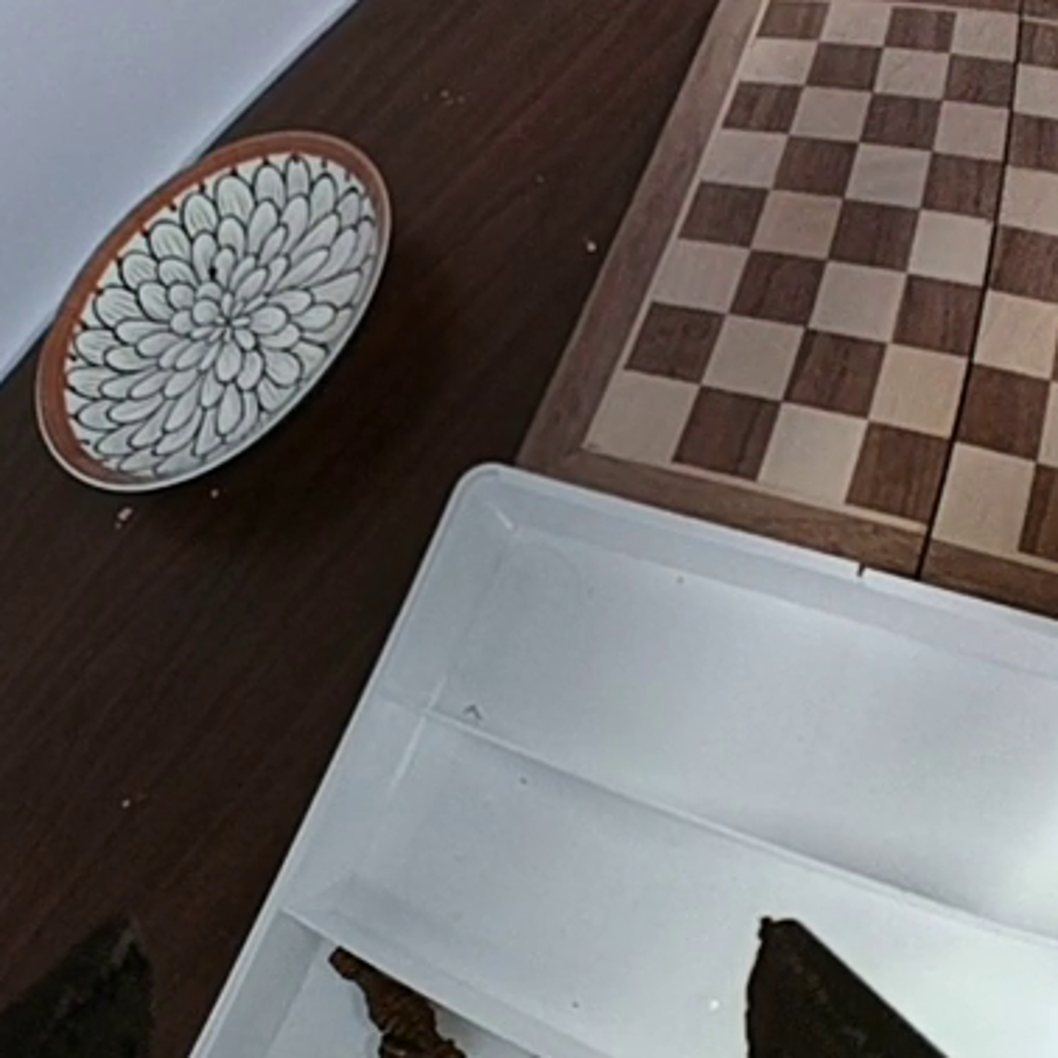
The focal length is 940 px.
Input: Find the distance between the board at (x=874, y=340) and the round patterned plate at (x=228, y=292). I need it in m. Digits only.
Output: 0.312
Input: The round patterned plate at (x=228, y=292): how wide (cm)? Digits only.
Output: 20.4
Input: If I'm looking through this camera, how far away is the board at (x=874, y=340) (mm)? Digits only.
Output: 293
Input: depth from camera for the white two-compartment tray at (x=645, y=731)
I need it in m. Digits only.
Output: 0.292
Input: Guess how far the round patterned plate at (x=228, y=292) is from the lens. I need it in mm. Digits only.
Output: 466
